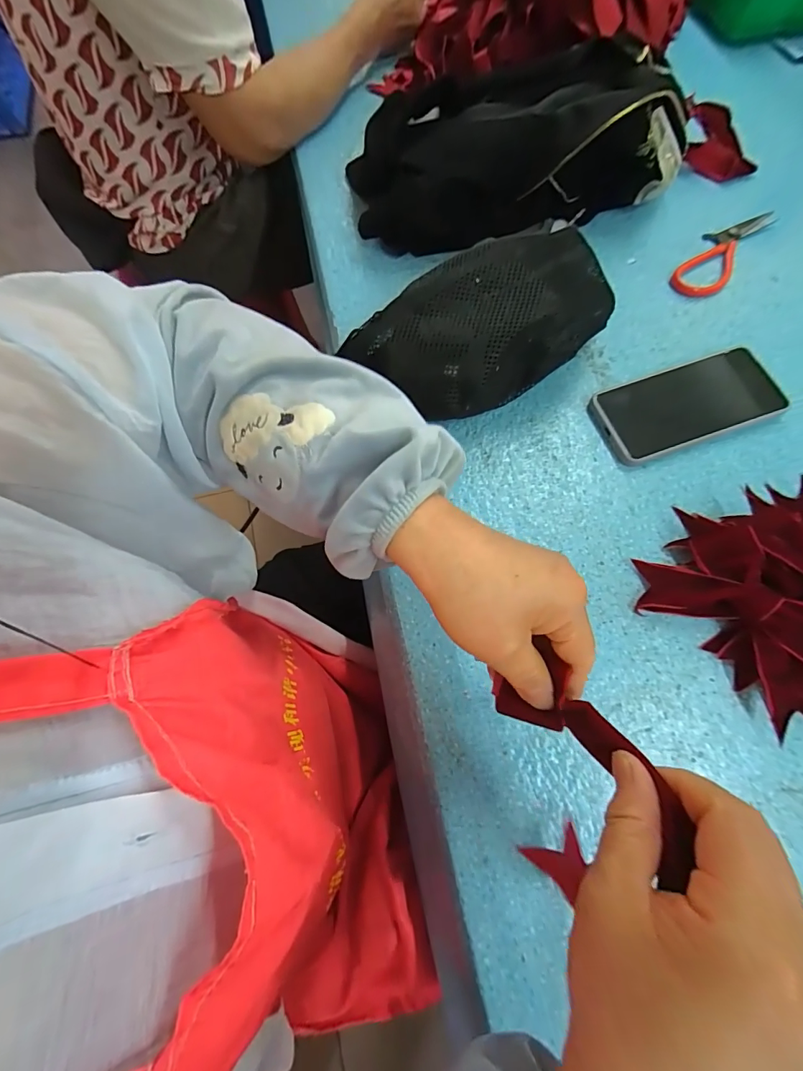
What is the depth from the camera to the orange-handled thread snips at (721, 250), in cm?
47.3
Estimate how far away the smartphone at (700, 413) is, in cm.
40.0
